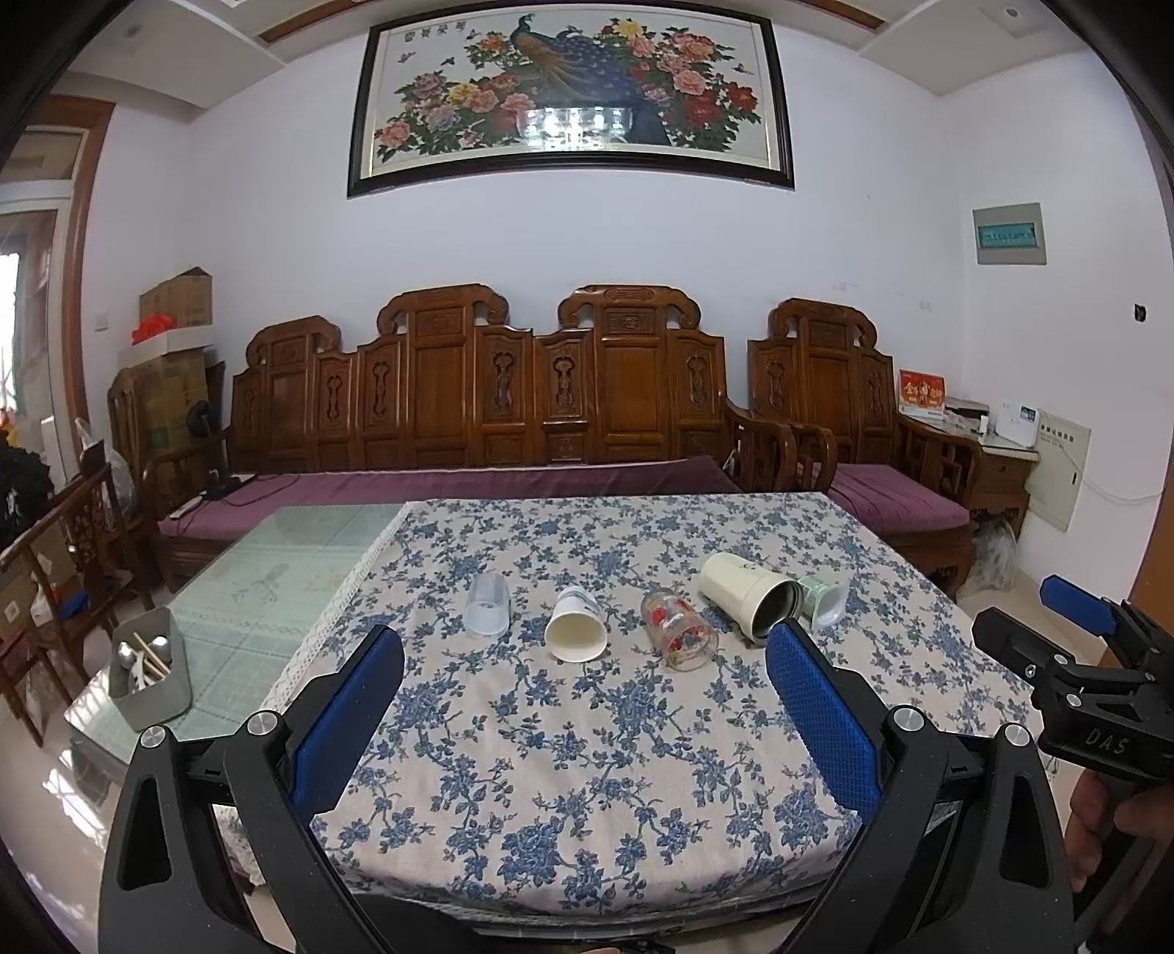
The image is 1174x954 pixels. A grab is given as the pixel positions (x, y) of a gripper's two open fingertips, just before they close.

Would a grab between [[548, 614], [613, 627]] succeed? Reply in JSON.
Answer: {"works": true}

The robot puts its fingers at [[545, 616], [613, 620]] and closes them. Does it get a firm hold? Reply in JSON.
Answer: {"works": true}

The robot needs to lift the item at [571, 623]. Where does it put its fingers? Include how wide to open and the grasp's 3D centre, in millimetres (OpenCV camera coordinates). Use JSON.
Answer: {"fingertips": [[547, 617], [608, 617]], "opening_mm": 75, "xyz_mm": [-11, 145, 539]}

